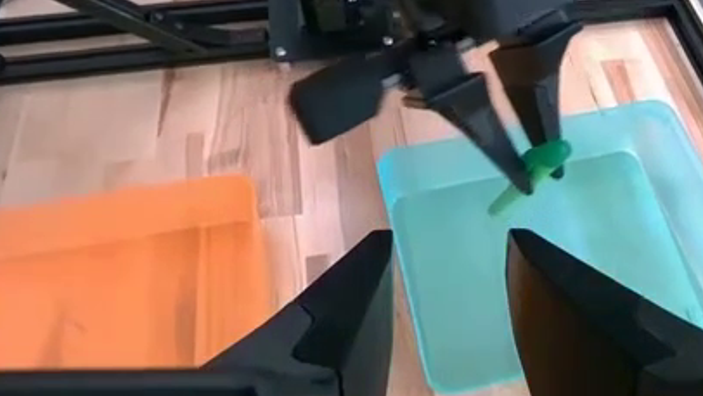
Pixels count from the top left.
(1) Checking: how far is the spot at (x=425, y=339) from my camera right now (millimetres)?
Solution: Around 440 mm.
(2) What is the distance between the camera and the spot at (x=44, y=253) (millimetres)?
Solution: Around 493 mm.
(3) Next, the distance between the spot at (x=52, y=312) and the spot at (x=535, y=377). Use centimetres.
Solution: Around 46.7 cm.
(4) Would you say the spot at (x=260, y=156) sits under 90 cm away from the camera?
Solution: Yep.
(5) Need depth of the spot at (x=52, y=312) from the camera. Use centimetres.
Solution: Around 47.0 cm.
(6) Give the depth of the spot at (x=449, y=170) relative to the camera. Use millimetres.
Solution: Around 500 mm.
